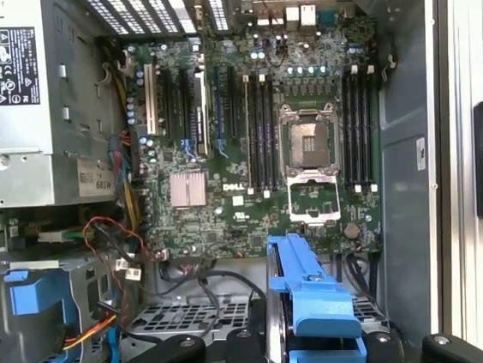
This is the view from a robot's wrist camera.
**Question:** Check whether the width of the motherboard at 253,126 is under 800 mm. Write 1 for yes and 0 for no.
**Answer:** 1

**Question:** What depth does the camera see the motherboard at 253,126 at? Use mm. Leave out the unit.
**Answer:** 429

